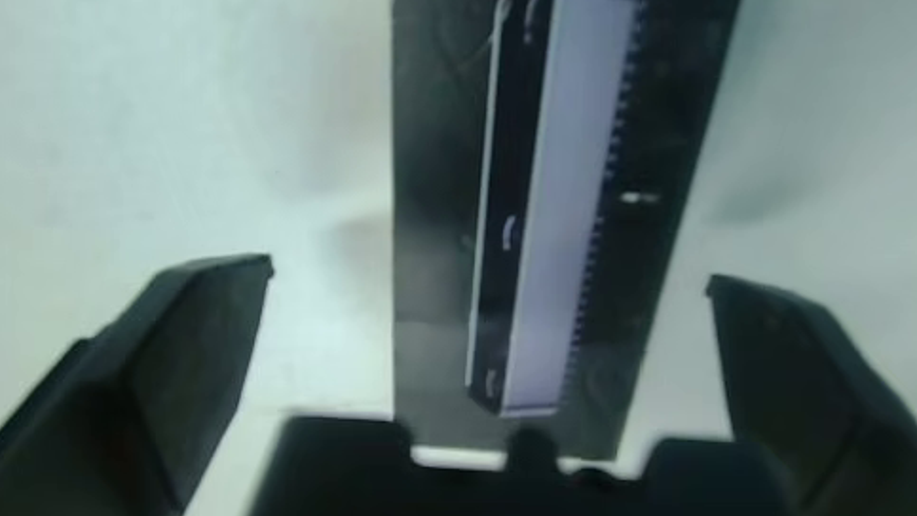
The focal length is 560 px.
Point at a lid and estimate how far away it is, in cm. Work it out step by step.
Pixel: (568, 171)
Edges: (483, 178), (602, 194)
Apparent size = √((602 − 483)² + (194 − 178)²) = 120 px
Real size ≈ 2.2 cm
Depth = focal length × real size ÷ apparent size = 560 × 2.2 ÷ 120 = 10.3 cm
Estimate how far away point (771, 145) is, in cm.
12.0
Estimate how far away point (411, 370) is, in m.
0.122
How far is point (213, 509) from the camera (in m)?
0.174
